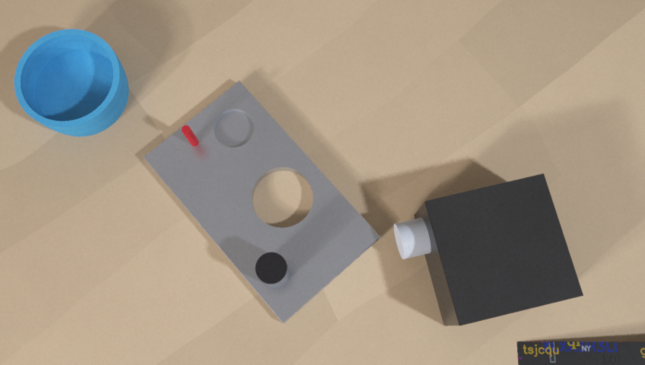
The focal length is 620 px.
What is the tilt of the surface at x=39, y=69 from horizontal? 84°.
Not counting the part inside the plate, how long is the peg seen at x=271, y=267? 1.2 inches.
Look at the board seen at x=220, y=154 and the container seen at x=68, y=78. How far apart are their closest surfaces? 1.3 inches.
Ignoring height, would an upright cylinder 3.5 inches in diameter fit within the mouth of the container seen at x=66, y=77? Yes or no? No.
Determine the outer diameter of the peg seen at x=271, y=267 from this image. 0.7 inches.
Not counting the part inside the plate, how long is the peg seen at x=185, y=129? 1.0 inches.
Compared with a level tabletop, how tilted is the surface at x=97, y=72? 0°.
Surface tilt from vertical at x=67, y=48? 6°.
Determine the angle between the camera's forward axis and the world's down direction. 13°.
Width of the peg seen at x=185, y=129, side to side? 0.2 inches.
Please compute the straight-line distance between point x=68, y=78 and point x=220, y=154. 4.4 inches.
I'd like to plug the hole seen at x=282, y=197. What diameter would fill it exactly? 1.5 inches.
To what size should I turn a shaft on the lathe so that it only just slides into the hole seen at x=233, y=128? 1.0 inches.
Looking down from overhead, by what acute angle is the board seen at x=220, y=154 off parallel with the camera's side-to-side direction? 49°.
